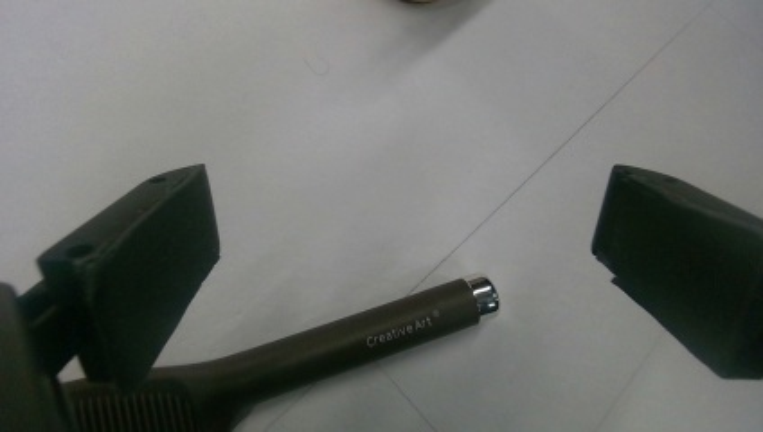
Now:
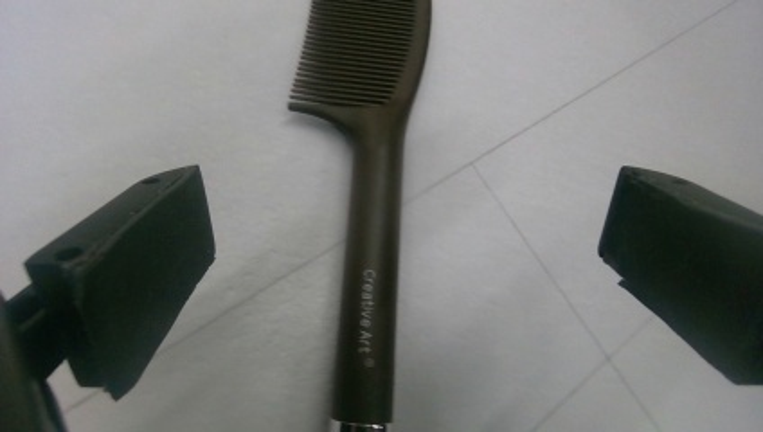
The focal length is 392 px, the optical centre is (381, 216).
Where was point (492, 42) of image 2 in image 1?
[372, 199]
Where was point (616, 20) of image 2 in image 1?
[500, 143]
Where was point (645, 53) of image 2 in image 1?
[533, 173]
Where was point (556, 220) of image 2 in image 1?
[456, 387]
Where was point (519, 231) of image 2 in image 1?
[417, 409]
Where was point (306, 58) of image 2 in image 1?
hidden
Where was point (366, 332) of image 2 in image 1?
moved
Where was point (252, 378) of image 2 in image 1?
out of view
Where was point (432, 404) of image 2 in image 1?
out of view
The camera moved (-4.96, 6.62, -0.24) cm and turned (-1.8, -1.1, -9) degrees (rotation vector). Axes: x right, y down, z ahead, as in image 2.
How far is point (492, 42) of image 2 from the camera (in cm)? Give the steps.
Same point in image 1: (372, 199)
Lens distortion: small
Corrected for the turn = (372, 199) rotated by (1.8, 1.1, 9) degrees = (383, 186)
Disparity in y = 186 - 42 = 144 px
Pixels from centre = 186 - 216 = -30 px
Depth = (focal length · move down - pixels from centre · move ahead) / disparity = (392 · 6.62 - (-30) · (-0.24)) / 144 = (2595.04 - 7.2) / 144 = 2587.84 / 144 = 18.0 cm
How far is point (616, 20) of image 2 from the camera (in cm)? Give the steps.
Same point in image 1: (500, 143)
Lens distortion: small
Corrected for the turn = (500, 143) rotated by (1.8, 1.1, 9) degrees = (520, 150)
Disparity in y = 150 - 20 = 130 px
Pixels from centre = 150 - 216 = -66 px
Depth = (focal length · move down - pixels from centre · move ahead) / disparity = (392 · 6.62 - (-66) · (-0.24)) / 130 = (2595.04 - 15.84) / 130 = 2579.2 / 130 = 19.8 cm
